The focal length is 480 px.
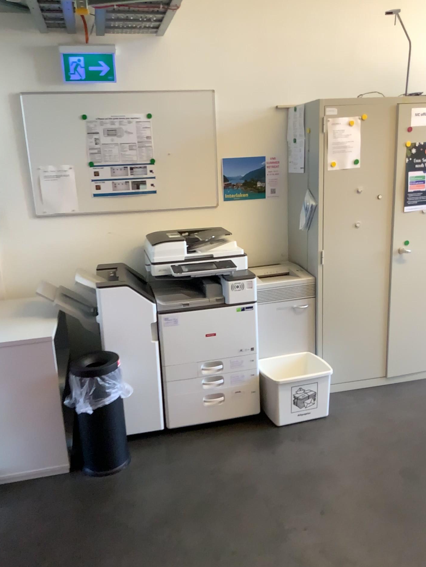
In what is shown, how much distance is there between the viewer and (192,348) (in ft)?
9.11

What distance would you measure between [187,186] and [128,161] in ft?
1.38

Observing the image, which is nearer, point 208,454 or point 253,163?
point 208,454

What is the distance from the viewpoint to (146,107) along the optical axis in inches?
120

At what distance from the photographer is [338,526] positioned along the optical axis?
6.87 feet

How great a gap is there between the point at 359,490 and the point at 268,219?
1.85 meters

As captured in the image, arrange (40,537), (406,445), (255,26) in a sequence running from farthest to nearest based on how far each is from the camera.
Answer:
(255,26), (406,445), (40,537)

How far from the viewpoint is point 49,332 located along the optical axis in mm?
2468

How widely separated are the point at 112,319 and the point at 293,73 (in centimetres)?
204

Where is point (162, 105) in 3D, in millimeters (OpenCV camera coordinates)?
(-324, -1151, 3058)

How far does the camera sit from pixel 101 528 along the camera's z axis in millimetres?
2144

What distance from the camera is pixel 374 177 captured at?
117 inches

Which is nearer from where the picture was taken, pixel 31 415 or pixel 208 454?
pixel 31 415

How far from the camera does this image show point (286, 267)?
3398 mm

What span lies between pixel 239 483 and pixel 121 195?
1895 millimetres

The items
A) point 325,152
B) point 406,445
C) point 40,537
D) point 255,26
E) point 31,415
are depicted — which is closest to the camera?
point 40,537

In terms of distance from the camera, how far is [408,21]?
3302 mm

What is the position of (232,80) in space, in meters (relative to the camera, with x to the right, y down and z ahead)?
(0.13, -1.34, 3.13)

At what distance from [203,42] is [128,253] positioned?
1.46 metres

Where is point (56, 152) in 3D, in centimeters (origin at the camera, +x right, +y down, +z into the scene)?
(-98, -83, 299)

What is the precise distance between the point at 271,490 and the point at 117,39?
8.84 feet

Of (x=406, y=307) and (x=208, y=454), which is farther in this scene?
(x=406, y=307)

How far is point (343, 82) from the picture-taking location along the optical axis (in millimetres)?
3288
